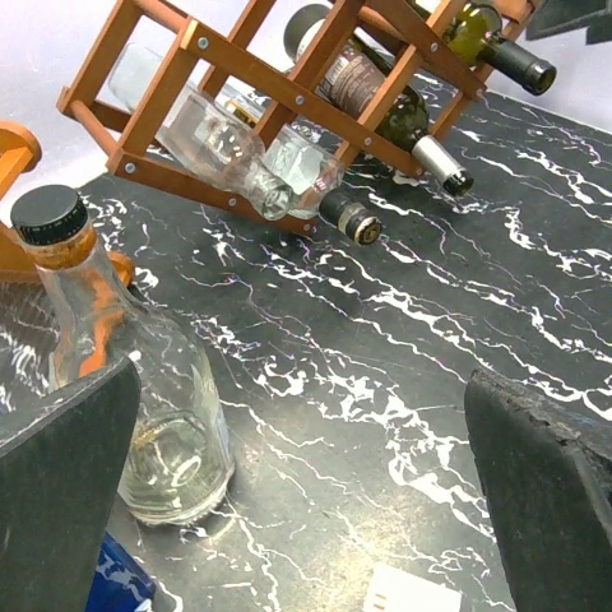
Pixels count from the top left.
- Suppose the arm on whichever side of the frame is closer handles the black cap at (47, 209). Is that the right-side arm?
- no
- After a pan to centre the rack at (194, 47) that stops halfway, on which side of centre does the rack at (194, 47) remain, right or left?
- left
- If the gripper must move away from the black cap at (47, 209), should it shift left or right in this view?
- right
